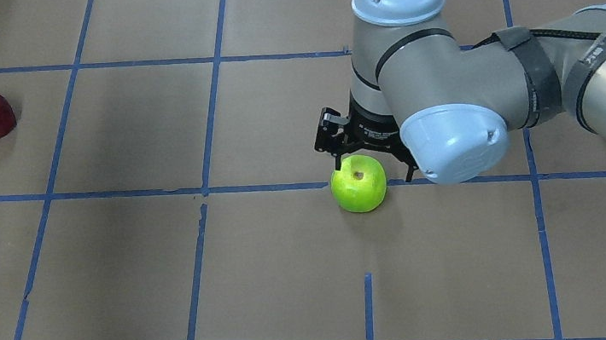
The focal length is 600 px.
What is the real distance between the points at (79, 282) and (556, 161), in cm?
70.9
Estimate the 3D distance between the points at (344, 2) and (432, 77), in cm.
61.6
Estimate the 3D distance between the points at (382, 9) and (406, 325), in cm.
45.4
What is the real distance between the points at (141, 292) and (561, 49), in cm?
63.8
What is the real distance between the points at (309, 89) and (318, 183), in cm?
16.7
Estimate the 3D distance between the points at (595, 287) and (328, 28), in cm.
58.3
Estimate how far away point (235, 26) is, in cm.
102.1
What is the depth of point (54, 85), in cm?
99.1
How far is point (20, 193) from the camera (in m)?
0.907
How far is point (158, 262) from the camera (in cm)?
85.4
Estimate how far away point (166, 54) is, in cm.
100.1
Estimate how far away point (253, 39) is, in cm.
100.2
